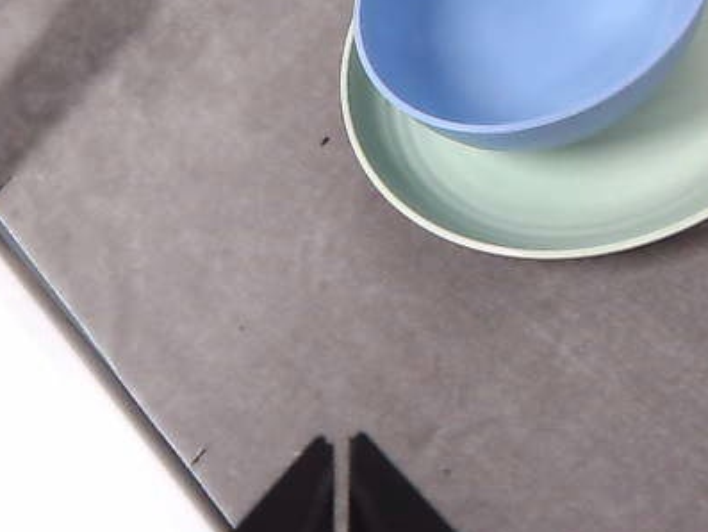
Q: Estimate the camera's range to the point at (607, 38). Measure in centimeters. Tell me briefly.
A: Seen from the camera, the point at (607, 38) lies at a depth of 33.2 centimeters.
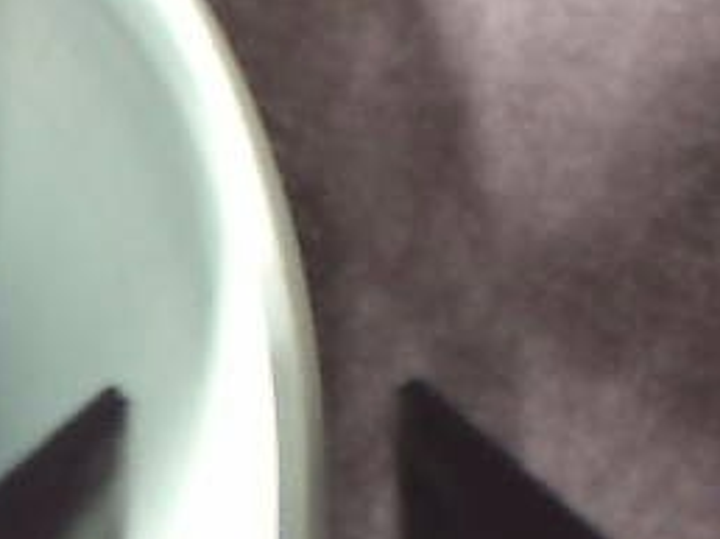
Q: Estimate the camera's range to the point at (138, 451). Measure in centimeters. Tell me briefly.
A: Seen from the camera, the point at (138, 451) lies at a depth of 15.6 centimeters.
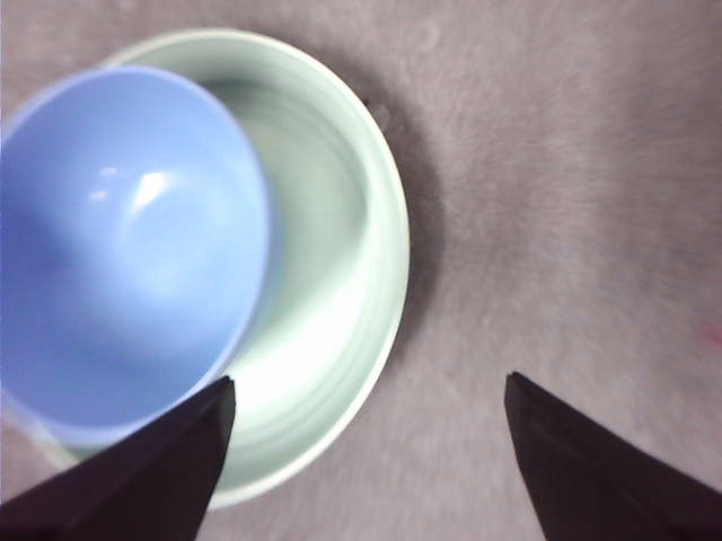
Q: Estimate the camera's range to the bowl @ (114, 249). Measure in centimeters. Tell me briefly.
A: Seen from the camera, the bowl @ (114, 249) lies at a depth of 24.7 centimeters.
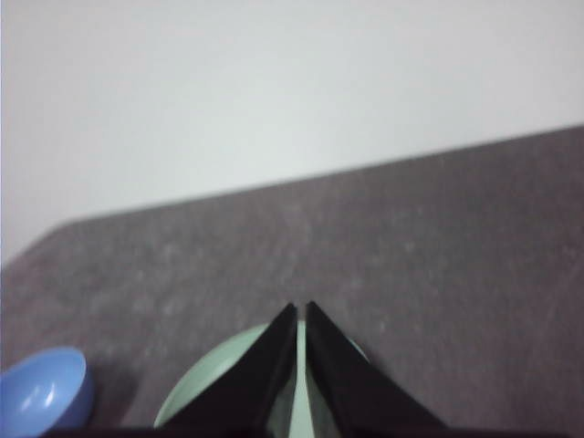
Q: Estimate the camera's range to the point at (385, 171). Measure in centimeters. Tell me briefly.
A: Seen from the camera, the point at (385, 171) lies at a depth of 72.5 centimeters.
